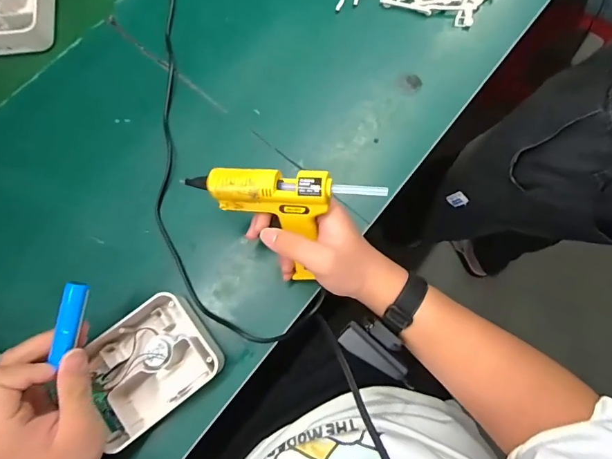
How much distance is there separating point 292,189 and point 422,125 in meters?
0.227

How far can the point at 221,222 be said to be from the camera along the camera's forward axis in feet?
1.569

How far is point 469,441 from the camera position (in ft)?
1.451

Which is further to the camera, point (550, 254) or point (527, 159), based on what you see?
point (550, 254)

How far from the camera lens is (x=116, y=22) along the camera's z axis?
20.67 inches

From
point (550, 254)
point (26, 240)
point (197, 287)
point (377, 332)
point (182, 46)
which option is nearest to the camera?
point (377, 332)

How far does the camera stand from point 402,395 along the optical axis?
0.503m

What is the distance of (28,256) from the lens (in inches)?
26.05

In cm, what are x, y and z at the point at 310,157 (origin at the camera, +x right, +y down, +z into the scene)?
(0.5, -9.0, 50.1)

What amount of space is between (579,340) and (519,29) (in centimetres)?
100.4

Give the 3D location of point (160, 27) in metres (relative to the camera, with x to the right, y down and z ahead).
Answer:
(-0.188, -0.261, 0.521)

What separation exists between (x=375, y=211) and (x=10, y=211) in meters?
0.533

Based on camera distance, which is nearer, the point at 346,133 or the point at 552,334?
the point at 346,133

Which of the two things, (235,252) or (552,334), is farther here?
(552,334)

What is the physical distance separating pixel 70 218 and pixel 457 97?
0.637 metres

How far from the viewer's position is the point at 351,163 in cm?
49.6

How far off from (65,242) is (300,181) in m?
0.531

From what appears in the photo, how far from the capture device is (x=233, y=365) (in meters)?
0.445

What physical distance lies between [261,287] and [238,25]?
0.344 m

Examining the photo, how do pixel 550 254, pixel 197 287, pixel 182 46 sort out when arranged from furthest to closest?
pixel 550 254 > pixel 182 46 > pixel 197 287

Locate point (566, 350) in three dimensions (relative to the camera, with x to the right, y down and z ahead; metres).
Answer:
(0.753, 0.347, 1.175)

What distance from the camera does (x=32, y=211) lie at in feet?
2.103

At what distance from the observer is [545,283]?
118.6 centimetres
